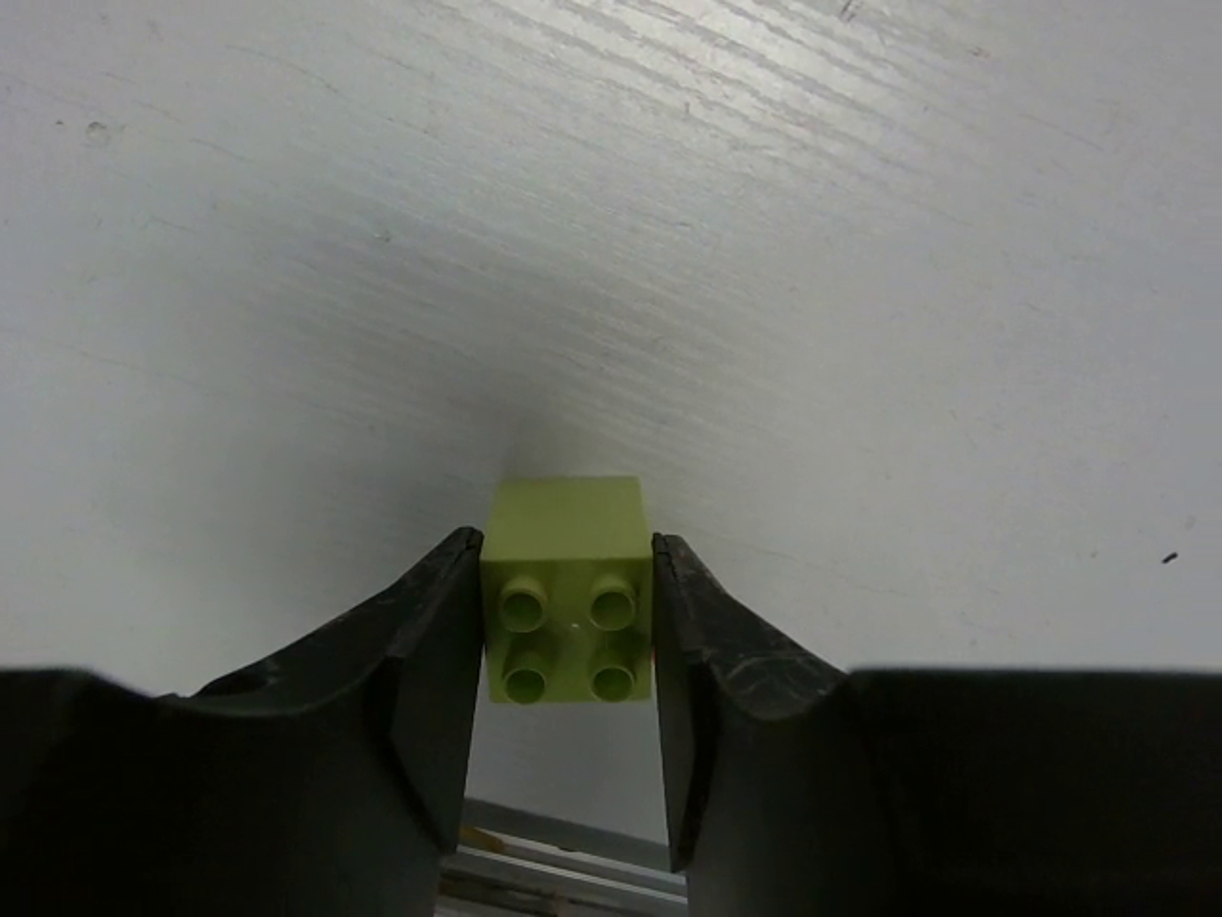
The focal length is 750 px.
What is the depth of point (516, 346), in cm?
15.9
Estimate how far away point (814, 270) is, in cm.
15.6
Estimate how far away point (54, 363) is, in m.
0.16
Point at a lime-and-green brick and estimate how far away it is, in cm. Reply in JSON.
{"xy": [566, 558], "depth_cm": 12.8}
